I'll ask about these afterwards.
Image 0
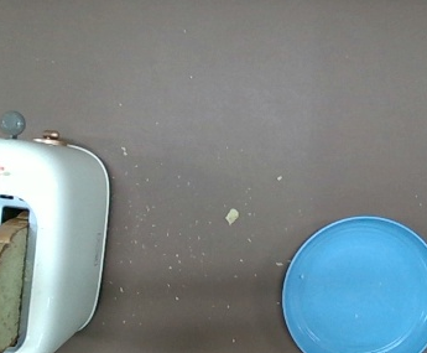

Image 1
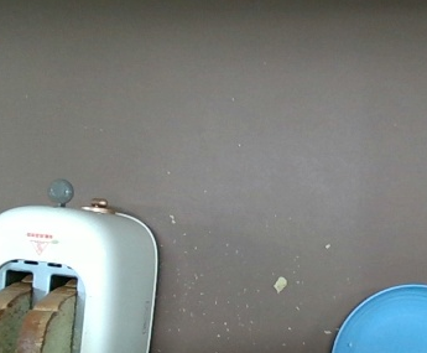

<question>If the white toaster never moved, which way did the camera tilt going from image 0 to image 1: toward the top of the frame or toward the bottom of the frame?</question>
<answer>toward the top of the frame</answer>
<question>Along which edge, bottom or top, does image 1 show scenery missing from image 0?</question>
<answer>top</answer>
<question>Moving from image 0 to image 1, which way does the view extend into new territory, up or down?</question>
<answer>up</answer>
